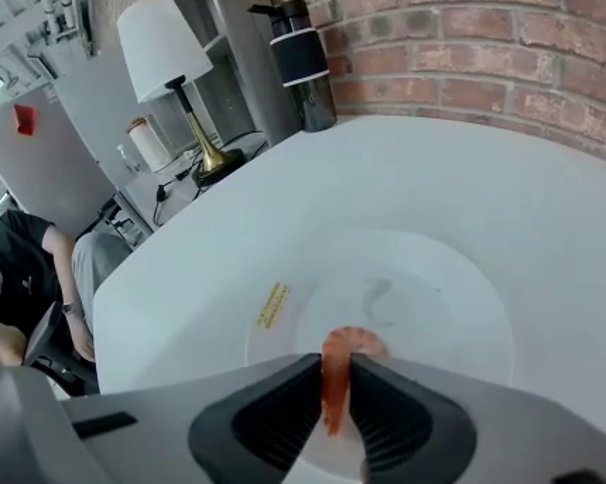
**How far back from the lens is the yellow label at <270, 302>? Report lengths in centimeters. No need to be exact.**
Depth: 14 centimeters.

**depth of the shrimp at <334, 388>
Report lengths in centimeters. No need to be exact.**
I'd estimate 10 centimeters.

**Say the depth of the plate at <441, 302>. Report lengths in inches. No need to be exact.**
The camera is 4 inches from the plate at <441, 302>.

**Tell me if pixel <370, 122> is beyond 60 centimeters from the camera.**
no

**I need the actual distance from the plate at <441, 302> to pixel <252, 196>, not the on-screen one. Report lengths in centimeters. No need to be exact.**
About 25 centimeters, straight-line.

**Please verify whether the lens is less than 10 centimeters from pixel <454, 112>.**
no

